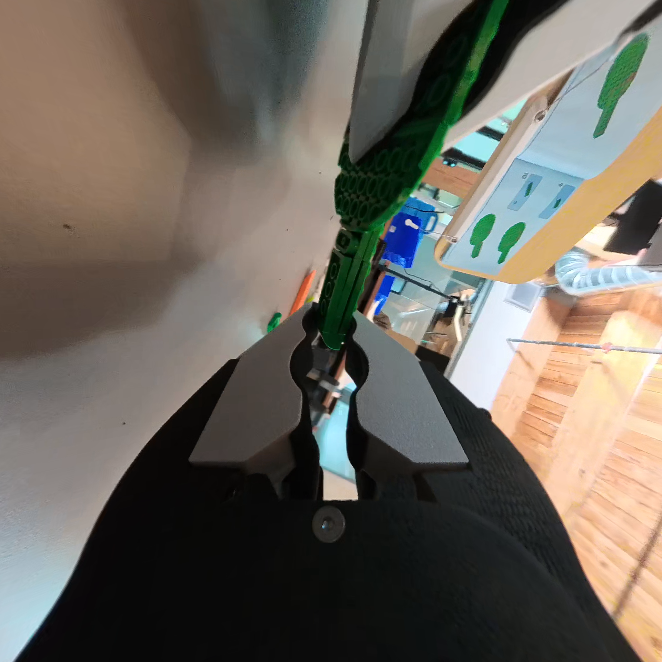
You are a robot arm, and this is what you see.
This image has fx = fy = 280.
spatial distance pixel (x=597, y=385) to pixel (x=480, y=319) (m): 1.54
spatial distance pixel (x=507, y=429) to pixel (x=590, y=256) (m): 2.34
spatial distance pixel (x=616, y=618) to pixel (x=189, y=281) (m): 3.57
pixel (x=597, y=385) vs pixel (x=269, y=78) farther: pixel (x=597, y=385)
